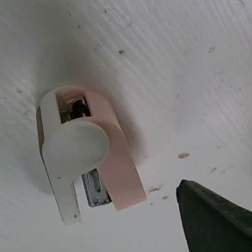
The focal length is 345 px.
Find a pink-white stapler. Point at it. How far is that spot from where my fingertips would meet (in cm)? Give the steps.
Where the fingertips would meet: at (75, 185), depth ~ 14.9 cm
Pink-white stapler: at (85, 152), depth ~ 13.1 cm
Ahead = object depth - fingertip depth = 13.1 - 14.9 = -1.8 cm
Right of the fingertips ~ 0.4 cm
Down from the fingertips ~ -1.5 cm
Straight-line distance = sqrt(ahead**2 + right**2 + down**2) = sqrt((-1.8)**2 + 0.4**2 + (-1.5)**2) = 2.4 cm
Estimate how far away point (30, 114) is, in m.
0.147
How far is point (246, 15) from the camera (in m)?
0.131
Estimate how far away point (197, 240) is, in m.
0.124
